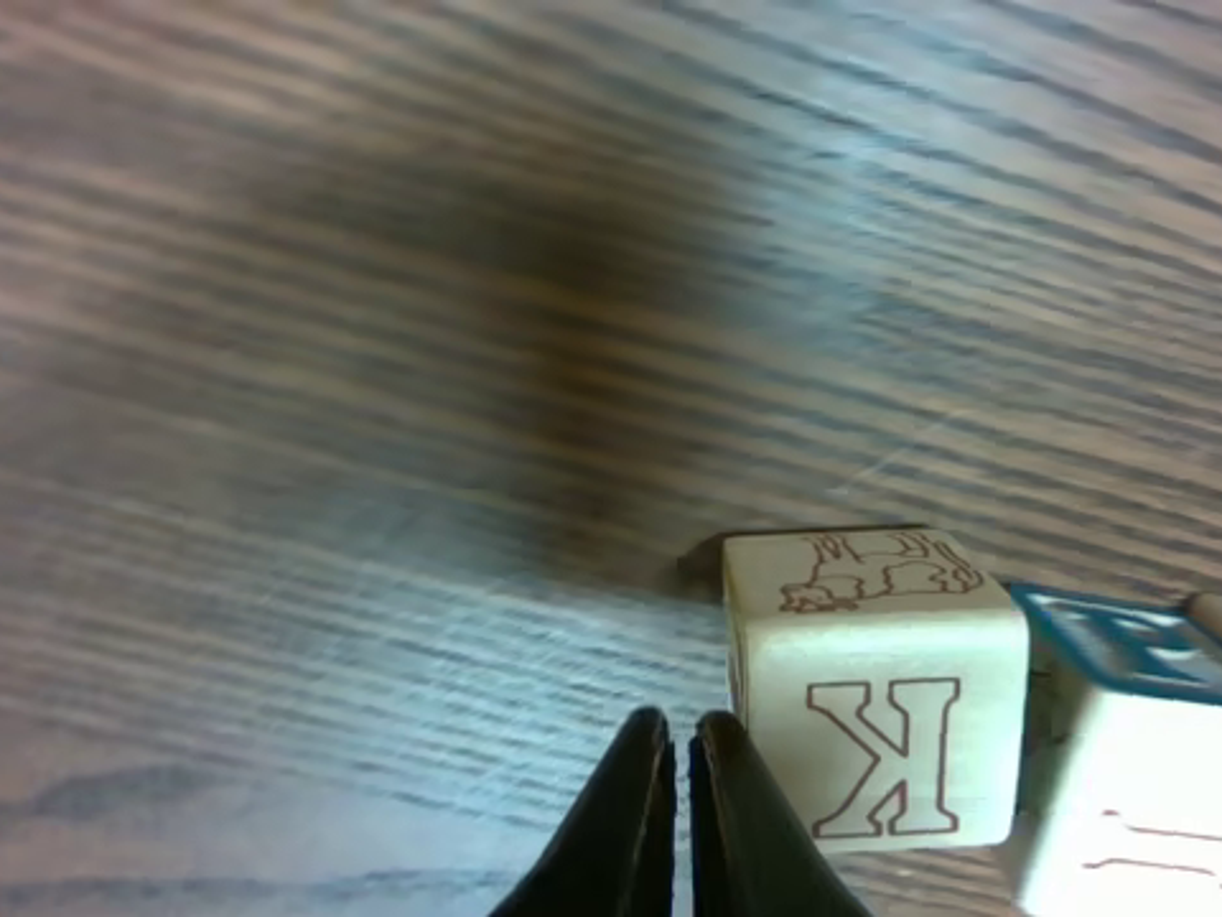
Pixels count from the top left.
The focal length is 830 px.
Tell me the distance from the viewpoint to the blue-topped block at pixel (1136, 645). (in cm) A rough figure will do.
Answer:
Looks like 10 centimetres.
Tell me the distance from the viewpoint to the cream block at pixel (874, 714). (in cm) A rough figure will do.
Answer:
Looks like 9 centimetres.
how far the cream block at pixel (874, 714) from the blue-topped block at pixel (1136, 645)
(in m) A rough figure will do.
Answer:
I'd say 0.04 metres.
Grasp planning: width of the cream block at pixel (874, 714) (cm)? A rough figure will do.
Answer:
roughly 3 centimetres
